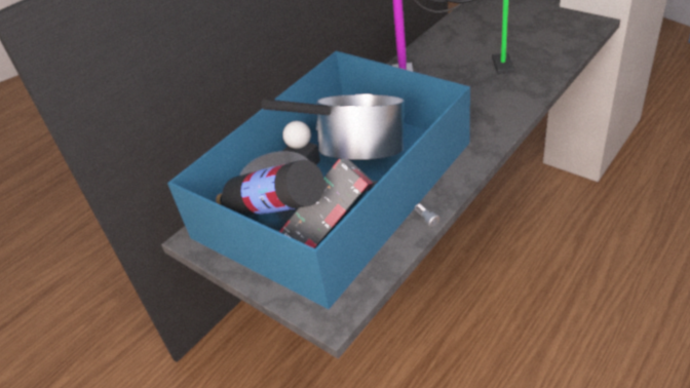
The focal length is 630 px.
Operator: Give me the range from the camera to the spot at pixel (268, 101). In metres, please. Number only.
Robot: 1.25
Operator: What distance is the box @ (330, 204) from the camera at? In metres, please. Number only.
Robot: 1.25
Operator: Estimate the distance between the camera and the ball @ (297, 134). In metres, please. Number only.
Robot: 1.52
